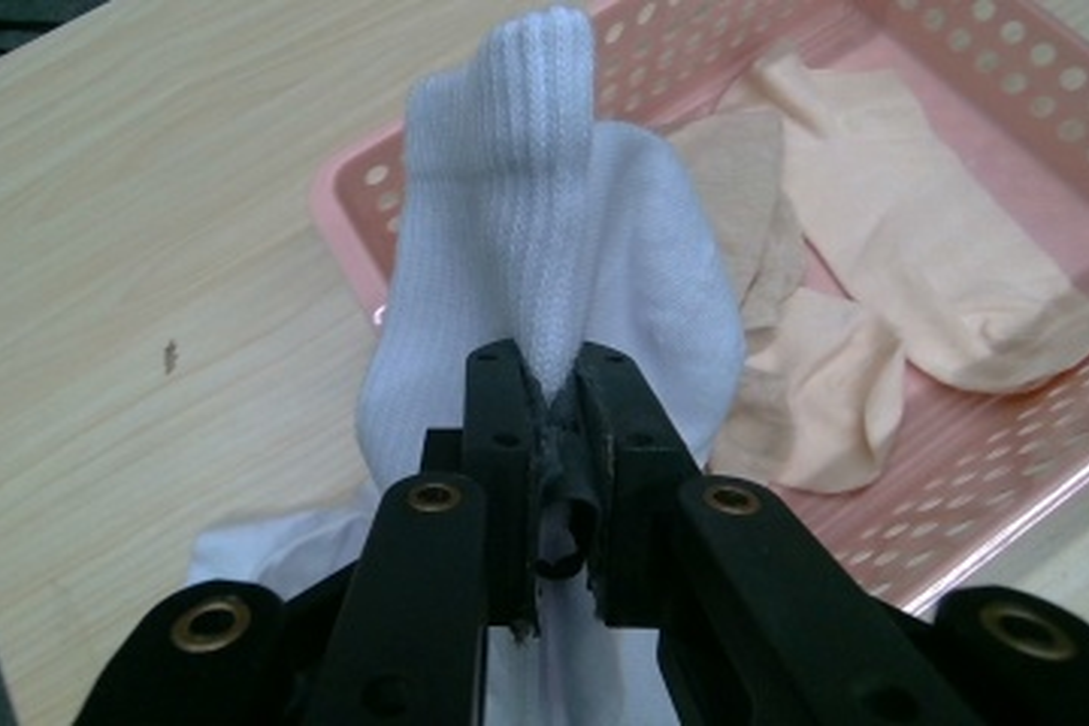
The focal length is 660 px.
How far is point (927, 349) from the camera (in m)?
0.260
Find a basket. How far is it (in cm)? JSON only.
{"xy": [1020, 95], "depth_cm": 28.0}
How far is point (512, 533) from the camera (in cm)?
8.0
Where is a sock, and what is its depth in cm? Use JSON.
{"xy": [924, 249], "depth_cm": 27.6}
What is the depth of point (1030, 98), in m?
0.277
